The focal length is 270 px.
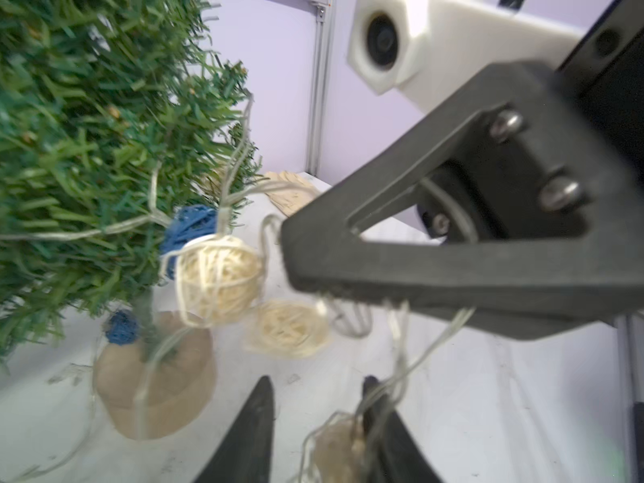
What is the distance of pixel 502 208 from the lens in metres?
0.08

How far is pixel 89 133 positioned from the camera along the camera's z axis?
10.4 cm

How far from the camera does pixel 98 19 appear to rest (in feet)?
0.33

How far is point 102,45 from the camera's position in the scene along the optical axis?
0.10 metres

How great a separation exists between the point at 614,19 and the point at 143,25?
0.509 ft

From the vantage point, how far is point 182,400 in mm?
230

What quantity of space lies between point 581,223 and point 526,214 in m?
0.01

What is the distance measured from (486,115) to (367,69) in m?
0.08

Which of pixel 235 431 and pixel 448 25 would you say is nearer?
pixel 235 431

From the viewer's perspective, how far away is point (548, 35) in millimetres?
86

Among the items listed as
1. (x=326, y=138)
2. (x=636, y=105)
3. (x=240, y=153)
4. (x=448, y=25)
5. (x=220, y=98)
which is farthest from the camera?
(x=326, y=138)

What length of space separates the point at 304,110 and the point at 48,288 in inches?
27.26

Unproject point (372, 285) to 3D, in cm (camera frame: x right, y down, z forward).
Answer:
(1.2, 0.9, 6.2)

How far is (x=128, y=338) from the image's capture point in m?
0.24

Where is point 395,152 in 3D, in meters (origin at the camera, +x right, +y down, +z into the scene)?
(0.020, -0.023, 0.074)

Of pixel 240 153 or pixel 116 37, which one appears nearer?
pixel 116 37

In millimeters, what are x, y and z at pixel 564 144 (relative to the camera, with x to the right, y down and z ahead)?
(60, -22, 66)

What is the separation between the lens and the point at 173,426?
23.9 centimetres

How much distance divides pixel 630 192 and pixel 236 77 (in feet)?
0.54

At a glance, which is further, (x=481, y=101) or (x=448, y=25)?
(x=448, y=25)

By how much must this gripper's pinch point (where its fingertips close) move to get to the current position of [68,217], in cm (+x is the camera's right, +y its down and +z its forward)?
(-9.6, -5.8, 0.6)

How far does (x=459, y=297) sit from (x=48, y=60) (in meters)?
0.15

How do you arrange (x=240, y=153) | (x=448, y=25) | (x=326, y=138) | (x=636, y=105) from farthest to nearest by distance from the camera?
(x=326, y=138) → (x=240, y=153) → (x=448, y=25) → (x=636, y=105)

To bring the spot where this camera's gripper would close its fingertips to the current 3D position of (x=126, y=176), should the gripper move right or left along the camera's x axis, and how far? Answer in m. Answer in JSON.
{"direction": "left", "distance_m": 0.079}

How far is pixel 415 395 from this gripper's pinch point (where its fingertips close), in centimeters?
25.7

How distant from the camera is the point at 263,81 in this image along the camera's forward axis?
1.992ft

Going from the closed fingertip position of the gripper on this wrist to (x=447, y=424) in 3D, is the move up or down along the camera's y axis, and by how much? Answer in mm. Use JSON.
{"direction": "down", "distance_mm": 128}
